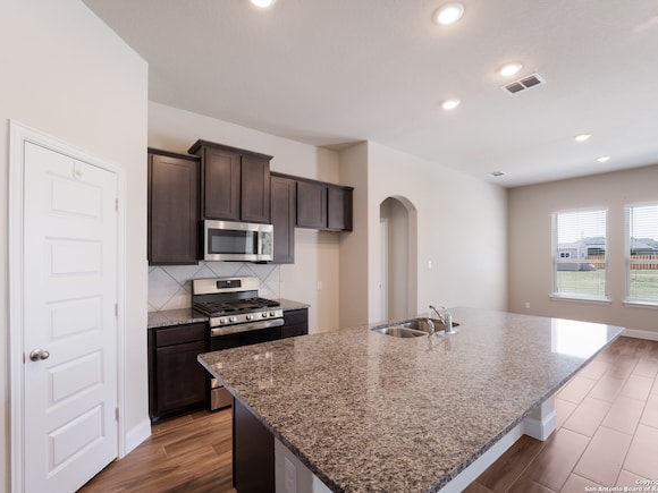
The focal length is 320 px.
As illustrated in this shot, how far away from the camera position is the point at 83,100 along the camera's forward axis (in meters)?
1.91

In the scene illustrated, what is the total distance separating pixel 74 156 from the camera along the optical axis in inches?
71.5

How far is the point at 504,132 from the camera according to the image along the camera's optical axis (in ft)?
12.7

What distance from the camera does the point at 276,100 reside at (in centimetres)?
304

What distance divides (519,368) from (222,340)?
2.30 meters

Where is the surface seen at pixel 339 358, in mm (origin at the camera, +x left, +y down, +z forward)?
(-54, 589, 1663)

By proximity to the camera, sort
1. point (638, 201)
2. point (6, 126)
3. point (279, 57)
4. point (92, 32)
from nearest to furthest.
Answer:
point (6, 126) → point (92, 32) → point (279, 57) → point (638, 201)

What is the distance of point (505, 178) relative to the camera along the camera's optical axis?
20.0ft

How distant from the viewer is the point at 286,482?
124 cm

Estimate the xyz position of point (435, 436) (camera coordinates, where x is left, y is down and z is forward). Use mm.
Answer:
(-314, 568, 952)

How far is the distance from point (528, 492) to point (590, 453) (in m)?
0.76

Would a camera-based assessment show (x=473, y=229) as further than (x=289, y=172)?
Yes

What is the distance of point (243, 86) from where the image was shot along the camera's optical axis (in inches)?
110

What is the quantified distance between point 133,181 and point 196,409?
2.06 meters

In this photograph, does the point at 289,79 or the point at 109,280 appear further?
the point at 289,79

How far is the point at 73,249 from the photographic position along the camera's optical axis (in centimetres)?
182

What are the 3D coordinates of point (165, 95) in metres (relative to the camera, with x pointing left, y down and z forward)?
(1.54, -1.41, 2.92)

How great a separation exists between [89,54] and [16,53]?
501 millimetres

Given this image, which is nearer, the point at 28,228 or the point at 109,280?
the point at 28,228

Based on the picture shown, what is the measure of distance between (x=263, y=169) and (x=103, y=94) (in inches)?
60.3

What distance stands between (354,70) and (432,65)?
0.61 m

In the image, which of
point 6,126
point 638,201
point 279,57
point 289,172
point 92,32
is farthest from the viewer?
point 638,201

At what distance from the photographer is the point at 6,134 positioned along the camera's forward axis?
4.79ft
